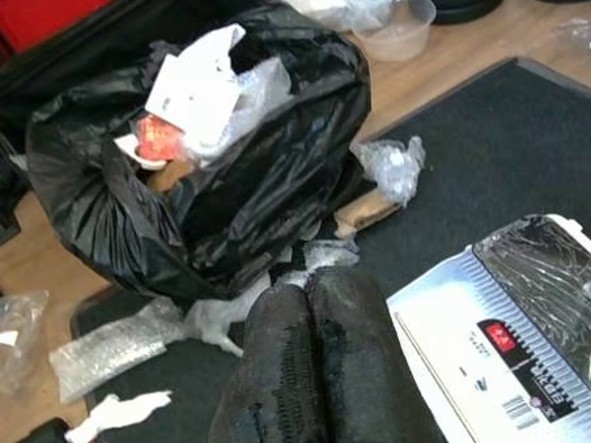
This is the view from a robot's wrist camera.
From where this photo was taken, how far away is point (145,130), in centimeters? I'd say 86.8 cm.
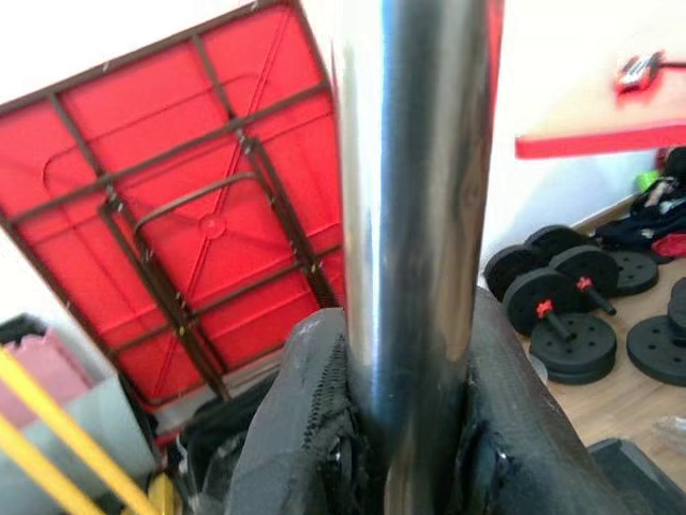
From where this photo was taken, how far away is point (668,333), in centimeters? I'd say 106.9 cm.
